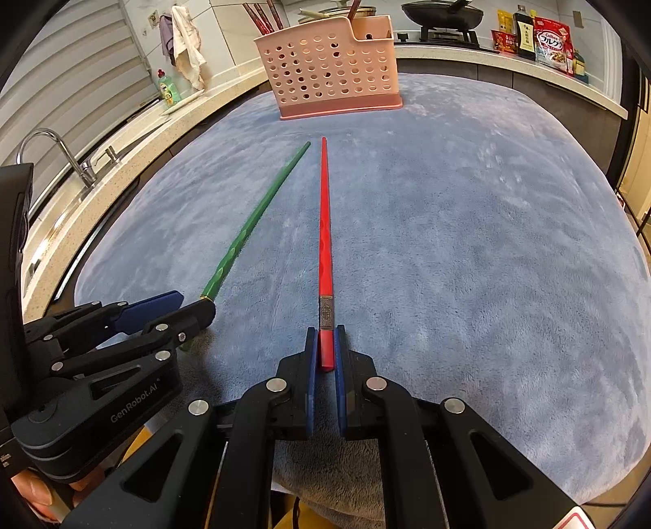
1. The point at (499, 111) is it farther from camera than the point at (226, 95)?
No
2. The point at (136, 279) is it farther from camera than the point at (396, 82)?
No
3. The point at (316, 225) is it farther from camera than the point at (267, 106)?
No
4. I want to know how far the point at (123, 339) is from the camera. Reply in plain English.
It's about 15.2 cm away.
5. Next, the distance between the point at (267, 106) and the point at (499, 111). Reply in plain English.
Somewhere around 42.2 cm.
